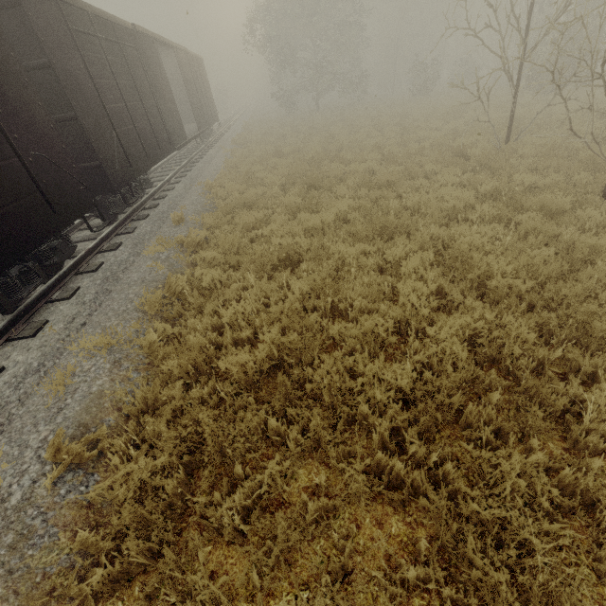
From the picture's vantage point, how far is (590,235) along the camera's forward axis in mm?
5359

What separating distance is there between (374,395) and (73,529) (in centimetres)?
316

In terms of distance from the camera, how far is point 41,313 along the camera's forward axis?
209 inches

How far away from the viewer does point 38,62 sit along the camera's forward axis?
224 inches

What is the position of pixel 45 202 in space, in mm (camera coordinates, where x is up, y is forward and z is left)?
(1659, 4984, 4229)

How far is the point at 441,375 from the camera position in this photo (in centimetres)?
364

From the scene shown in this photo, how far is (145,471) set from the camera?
286 cm

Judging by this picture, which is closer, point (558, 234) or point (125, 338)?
point (125, 338)

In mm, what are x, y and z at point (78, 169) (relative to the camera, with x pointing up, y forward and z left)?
(2615, 5914, 4389)

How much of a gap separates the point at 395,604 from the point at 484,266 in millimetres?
4231

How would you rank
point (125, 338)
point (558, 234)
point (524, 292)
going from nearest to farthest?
point (524, 292)
point (125, 338)
point (558, 234)

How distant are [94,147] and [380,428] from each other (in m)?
7.86

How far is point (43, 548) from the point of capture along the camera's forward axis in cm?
264

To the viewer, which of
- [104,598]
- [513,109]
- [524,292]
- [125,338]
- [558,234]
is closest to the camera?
[104,598]

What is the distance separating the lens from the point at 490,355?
386cm

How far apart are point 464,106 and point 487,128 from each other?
35.0ft

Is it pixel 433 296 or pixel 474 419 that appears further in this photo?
pixel 433 296

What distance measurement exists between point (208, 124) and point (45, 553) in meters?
20.7

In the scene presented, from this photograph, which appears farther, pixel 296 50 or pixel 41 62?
pixel 296 50

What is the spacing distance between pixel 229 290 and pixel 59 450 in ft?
9.96

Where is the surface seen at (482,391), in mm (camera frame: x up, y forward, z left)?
(-1057, 3619, -2143)

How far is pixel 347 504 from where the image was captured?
2.88 meters

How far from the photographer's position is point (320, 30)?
2480cm
